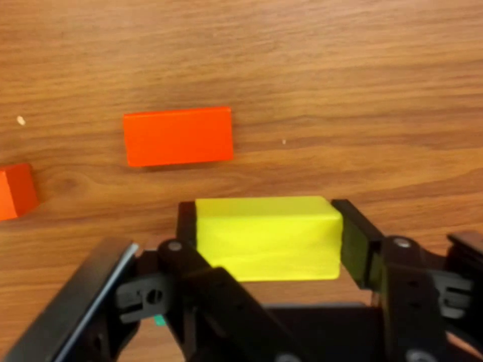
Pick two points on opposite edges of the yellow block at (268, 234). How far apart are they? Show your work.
True size ≈ 3.6 cm
Edge pixels: (268, 197), (270, 281)
Size in the image = √((270 − 268)² + (281 − 197)²) = 84 px
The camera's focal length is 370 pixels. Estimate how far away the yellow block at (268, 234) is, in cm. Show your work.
Distance from the camera = focal length × true size / size in the image = 370 × 3.6 / 84 = 15.9 cm
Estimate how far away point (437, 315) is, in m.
0.084
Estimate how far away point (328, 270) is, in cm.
15.3
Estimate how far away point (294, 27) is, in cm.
21.5
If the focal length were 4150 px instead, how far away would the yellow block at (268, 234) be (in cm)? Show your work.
Distance from the camera = focal length × true size / size in the image = 4150 × 3.6 / 84 = 177.9 cm
